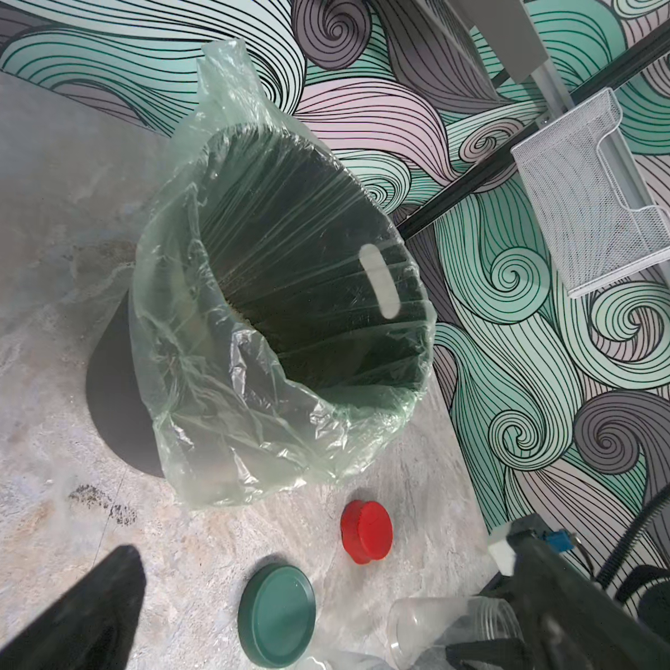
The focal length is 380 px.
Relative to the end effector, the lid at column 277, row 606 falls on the left.
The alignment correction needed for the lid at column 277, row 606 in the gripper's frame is 50 millimeters left and 299 millimeters down.
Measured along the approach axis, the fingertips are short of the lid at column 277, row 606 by 160 millimeters.
